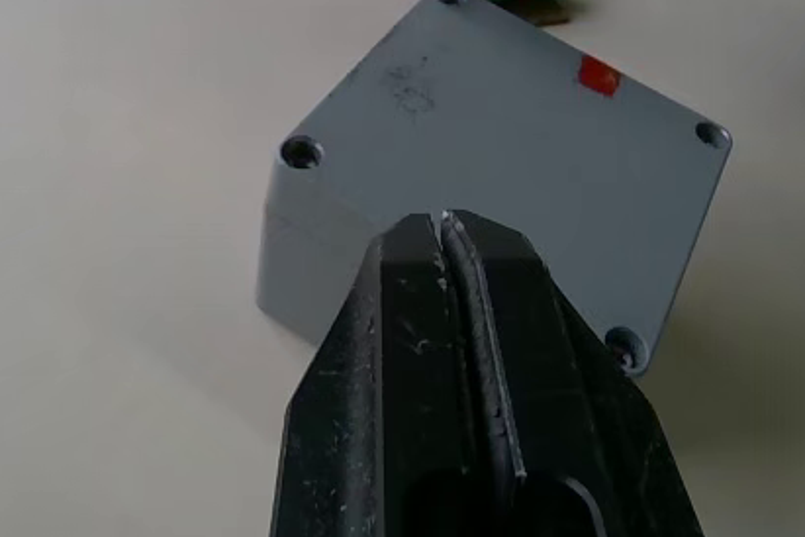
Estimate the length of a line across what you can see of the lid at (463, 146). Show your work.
True size ≈ 7.6 cm
Edge pixels: (328, 96), (697, 235)
Apparent size = √((697 - 328)² + (235 - 96)²) = 394 px
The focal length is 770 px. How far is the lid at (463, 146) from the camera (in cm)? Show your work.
Depth = focal length · true size / apparent size = 770 · 7.6 / 394 = 14.9 cm
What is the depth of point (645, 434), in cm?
6.2
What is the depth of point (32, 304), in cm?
17.0
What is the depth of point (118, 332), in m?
0.171
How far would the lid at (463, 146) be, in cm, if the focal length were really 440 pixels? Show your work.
Depth = focal length · true size / apparent size = 440 · 7.6 / 394 = 8.5 cm
